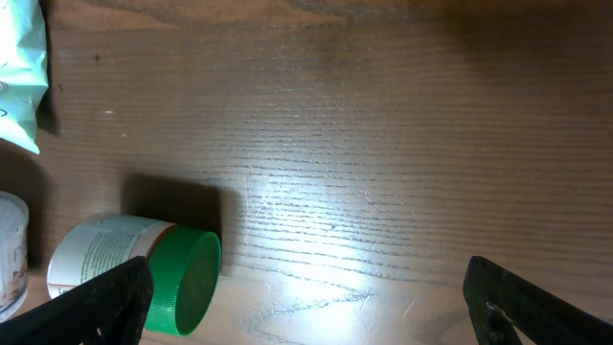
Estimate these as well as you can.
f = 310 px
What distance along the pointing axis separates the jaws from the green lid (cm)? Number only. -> 7.3
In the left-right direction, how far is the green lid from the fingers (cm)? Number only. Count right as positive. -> -7.0
